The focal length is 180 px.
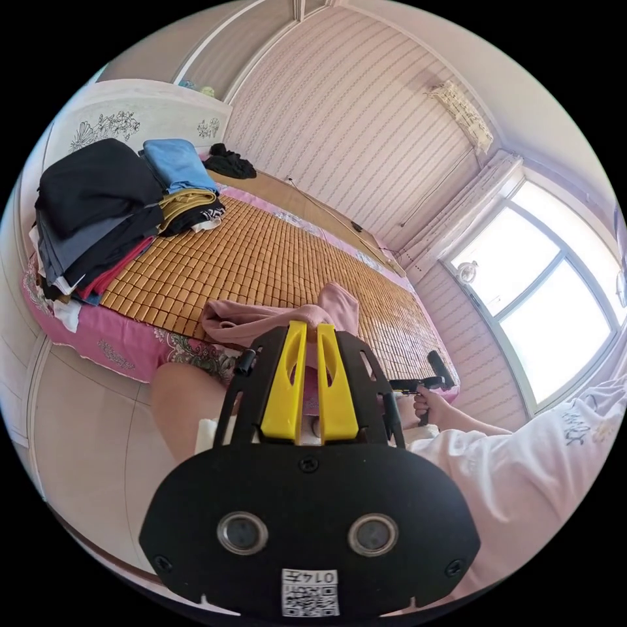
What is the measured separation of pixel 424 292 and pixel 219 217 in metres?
2.278

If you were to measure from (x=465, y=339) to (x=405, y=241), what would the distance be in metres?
1.490

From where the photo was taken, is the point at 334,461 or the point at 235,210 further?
the point at 235,210

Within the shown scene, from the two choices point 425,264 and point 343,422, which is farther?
point 425,264

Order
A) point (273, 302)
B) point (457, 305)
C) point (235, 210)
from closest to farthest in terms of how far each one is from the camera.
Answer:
point (273, 302)
point (235, 210)
point (457, 305)

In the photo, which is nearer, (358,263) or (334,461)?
(334,461)

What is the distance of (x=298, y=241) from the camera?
0.862 metres

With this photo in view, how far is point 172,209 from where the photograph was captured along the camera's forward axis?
0.378m

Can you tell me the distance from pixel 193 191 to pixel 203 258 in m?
0.218

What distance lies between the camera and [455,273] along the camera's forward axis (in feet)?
5.852

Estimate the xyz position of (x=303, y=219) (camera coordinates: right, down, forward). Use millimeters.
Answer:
(-92, -669, 1108)

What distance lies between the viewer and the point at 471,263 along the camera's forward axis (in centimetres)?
161.8

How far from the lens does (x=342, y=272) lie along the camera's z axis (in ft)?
3.033

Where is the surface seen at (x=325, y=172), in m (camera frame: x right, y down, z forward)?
(0.081, -1.453, 1.469)

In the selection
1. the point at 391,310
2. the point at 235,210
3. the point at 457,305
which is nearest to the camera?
the point at 235,210

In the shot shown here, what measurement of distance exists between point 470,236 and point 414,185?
962 mm

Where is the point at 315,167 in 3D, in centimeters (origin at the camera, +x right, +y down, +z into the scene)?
(-1.5, -147.6, 141.7)

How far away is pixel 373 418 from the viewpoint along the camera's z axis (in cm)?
6.5

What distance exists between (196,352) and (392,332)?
79.2 centimetres

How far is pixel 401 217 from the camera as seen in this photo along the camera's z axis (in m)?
1.935

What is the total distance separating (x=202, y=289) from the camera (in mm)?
415

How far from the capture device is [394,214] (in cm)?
190.1

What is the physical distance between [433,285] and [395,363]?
1.807 metres
